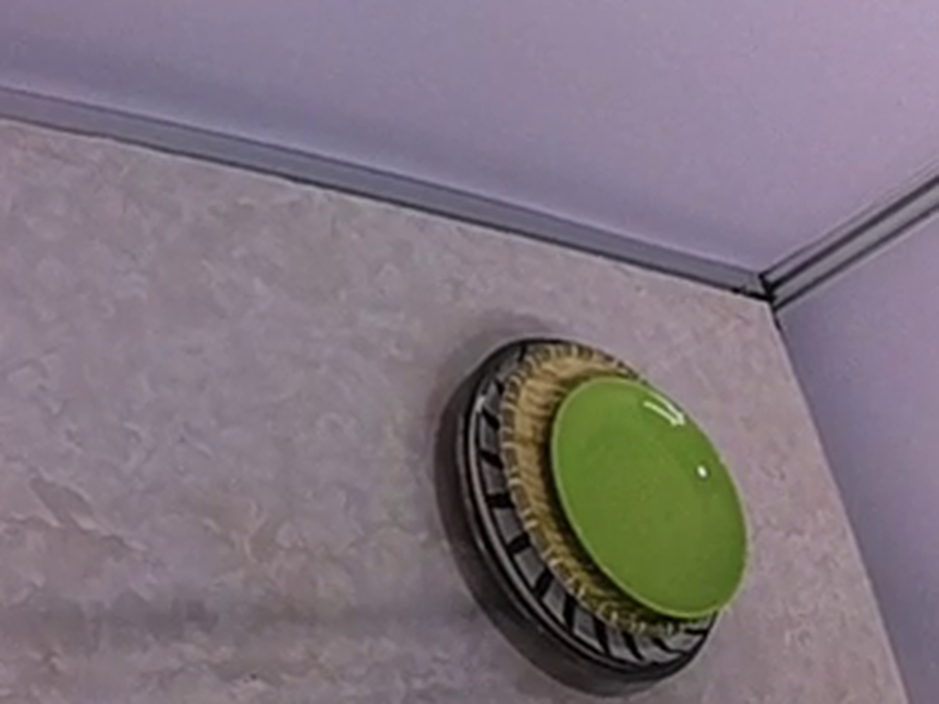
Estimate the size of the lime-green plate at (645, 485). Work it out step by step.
Actual span ~ 15.0 cm
Edges: (589, 379), (706, 614)
Apparent span = sqrt((706 - 589)**2 + (614 - 379)**2) = 263 px
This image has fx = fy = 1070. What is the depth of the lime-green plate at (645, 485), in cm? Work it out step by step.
Depth = focal length * actual span / apparent span = 1070 * 15.0 / 263 = 61.0 cm
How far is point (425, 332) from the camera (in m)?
0.611
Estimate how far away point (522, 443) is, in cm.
55.8
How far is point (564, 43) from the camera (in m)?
0.607
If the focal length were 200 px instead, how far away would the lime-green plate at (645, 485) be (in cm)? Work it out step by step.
Depth = focal length * actual span / apparent span = 200 * 15.0 / 263 = 11.4 cm
